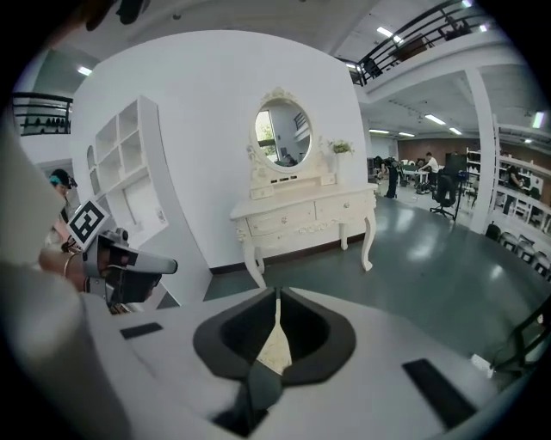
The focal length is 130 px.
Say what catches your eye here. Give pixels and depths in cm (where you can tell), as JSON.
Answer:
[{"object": "table", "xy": [301, 216], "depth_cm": 73.6}, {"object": "white wall shelf", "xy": [129, 172]}]

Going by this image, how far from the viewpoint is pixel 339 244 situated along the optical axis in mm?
1380

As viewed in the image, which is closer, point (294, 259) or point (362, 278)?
point (362, 278)

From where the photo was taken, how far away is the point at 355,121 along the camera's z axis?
36.00 inches

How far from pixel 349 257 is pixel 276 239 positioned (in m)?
0.911

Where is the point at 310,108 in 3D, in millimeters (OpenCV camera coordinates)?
(266, -918, 837)

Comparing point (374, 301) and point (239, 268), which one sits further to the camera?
point (239, 268)

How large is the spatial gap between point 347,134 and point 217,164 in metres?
1.153

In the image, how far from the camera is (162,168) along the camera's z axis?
2.716ft

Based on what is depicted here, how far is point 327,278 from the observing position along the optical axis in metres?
1.044

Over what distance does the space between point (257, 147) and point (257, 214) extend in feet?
1.833

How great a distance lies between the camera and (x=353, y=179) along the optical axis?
110.1 centimetres

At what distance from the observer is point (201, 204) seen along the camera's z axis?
3.466ft

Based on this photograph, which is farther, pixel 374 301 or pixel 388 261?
pixel 388 261

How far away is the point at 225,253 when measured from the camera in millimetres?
1274

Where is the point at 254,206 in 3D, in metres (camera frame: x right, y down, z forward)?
(-0.137, -0.092, 0.764)

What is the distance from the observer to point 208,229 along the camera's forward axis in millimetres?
1154

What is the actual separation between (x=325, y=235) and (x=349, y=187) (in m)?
0.663
